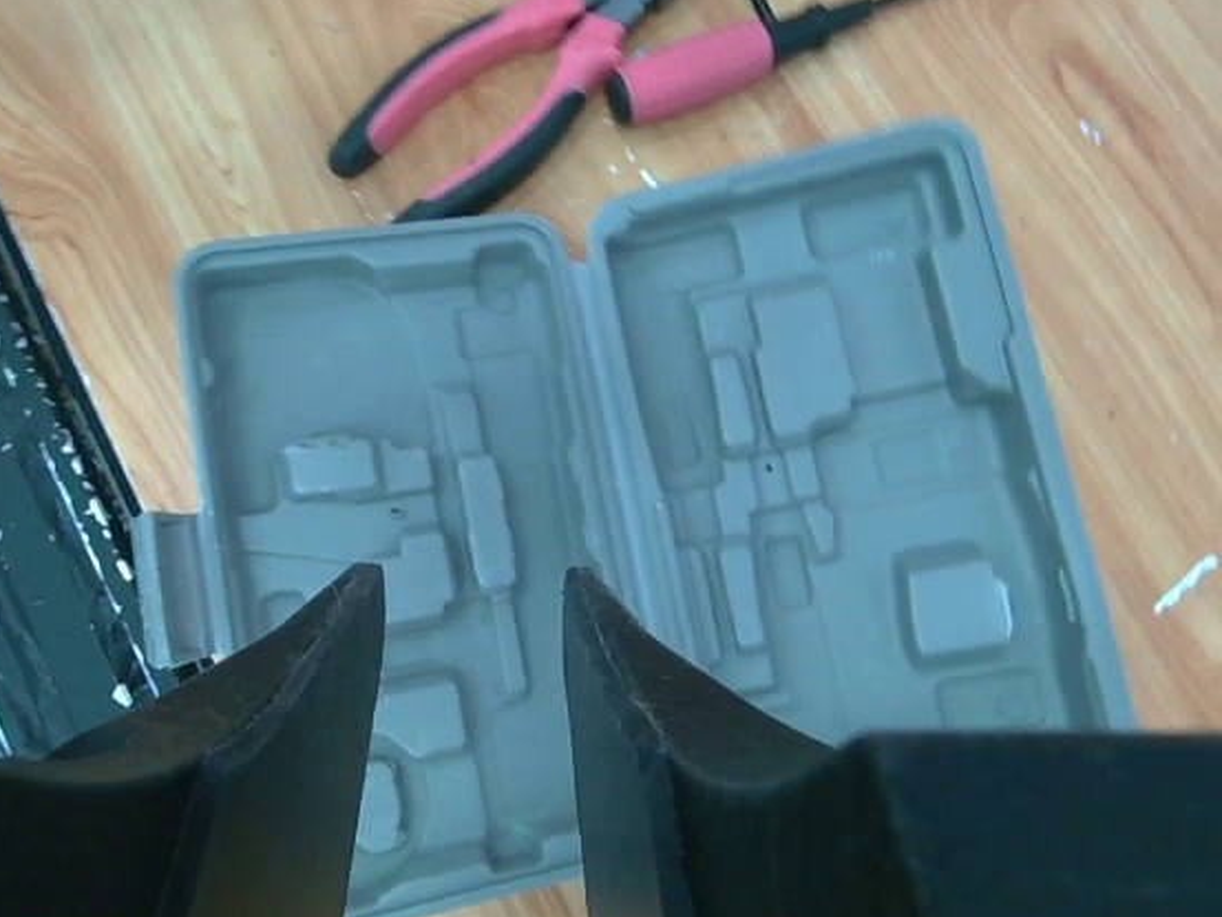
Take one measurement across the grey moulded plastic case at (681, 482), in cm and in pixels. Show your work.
Actual size ≈ 28.6 cm
Opposite edges: (146, 625), (1043, 386)
Size in pixels = sqrt((1043 - 146)^2 + (625 - 386)^2) = 928 px
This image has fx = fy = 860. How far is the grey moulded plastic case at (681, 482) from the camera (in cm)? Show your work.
Depth = focal length * actual size / size in pixels = 860 * 28.6 / 928 = 26.5 cm
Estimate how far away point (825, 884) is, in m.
0.039
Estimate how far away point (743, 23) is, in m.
0.289
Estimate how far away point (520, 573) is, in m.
0.285
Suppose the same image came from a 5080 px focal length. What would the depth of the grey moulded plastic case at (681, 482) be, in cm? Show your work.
Depth = focal length * actual size / size in pixels = 5080 * 28.6 / 928 = 156.6 cm
